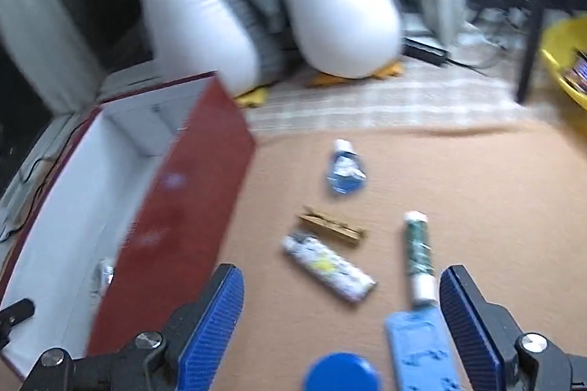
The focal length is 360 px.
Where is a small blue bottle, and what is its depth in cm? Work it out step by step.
Location: (346, 170)
Endpoints: (326, 171), (362, 162)
Span in pixels = √((362 - 326)² + (171 - 162)²) = 37 px
Physical span ≈ 3.4 cm
Distance = focal length × physical span / span in pixels = 360 × 3.4 / 37 = 33.1 cm
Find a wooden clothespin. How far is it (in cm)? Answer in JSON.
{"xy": [330, 227], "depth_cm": 28.3}
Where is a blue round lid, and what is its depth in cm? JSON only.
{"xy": [341, 390], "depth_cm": 20.0}
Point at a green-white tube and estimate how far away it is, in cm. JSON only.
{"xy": [418, 257], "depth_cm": 24.6}
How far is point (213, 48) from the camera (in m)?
0.375
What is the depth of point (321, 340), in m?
0.238
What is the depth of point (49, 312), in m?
0.267
